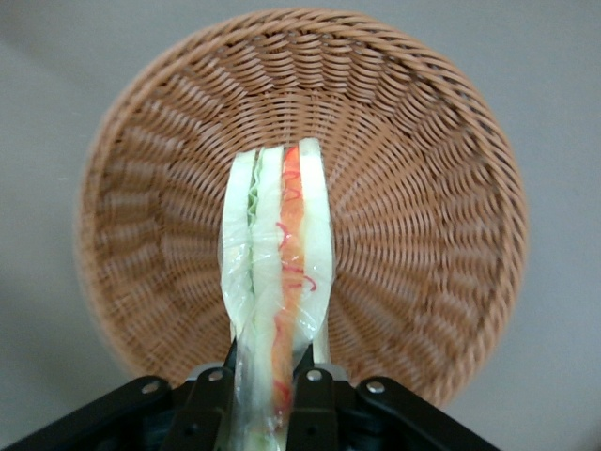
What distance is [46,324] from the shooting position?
0.31m

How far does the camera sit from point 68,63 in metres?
0.28

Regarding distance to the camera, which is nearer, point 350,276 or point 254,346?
point 254,346

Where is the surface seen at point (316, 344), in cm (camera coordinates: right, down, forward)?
(0.5, 4.4, 14.0)

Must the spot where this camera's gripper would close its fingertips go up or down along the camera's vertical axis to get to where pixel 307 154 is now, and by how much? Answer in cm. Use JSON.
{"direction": "up", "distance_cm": 9.0}

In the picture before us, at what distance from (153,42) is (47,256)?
194 millimetres

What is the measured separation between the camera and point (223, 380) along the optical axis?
114 mm

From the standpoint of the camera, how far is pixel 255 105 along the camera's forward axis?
26.5 centimetres

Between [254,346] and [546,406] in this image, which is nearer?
[254,346]

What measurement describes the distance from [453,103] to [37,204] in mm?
322

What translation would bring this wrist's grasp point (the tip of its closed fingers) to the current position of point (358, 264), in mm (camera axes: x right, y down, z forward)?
(54, -26, 114)

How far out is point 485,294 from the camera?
0.24 m

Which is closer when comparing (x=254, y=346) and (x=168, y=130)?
(x=254, y=346)

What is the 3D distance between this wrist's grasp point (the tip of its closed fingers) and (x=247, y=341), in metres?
0.03

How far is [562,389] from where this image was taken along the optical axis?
0.30m

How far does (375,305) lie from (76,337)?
0.25 m

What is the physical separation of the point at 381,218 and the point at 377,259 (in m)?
0.03

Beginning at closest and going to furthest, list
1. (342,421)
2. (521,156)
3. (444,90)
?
(342,421) < (444,90) < (521,156)

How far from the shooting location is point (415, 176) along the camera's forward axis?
0.27m

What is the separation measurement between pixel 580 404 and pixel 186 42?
1.337 ft

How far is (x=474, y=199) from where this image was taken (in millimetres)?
241

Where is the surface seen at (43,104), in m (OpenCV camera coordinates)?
(-0.203, -0.098, 0.284)

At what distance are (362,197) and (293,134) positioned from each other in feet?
0.23

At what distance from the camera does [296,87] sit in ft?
0.86

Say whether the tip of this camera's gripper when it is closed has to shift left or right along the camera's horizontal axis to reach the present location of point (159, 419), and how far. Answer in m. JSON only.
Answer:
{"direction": "left", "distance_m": 0.029}

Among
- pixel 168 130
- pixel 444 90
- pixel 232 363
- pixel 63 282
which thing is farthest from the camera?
pixel 63 282

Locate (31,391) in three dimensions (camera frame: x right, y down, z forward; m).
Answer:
(-0.239, 0.141, 0.319)
